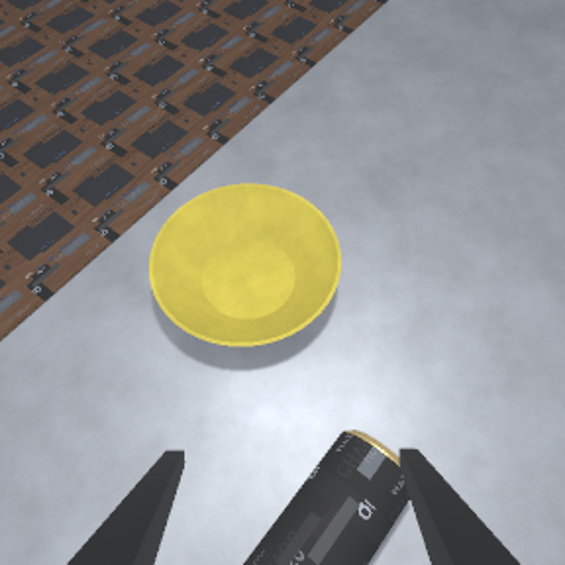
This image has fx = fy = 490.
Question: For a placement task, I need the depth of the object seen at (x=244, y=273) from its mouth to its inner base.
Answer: ~1 inch

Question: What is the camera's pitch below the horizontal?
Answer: ~60 degrees

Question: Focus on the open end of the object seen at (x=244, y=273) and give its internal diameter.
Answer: ~5 inches

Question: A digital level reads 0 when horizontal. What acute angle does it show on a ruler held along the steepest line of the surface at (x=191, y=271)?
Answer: ~38 degrees

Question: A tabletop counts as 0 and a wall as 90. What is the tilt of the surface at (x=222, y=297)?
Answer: ~1 degree

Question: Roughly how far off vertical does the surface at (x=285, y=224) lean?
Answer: ~50 degrees

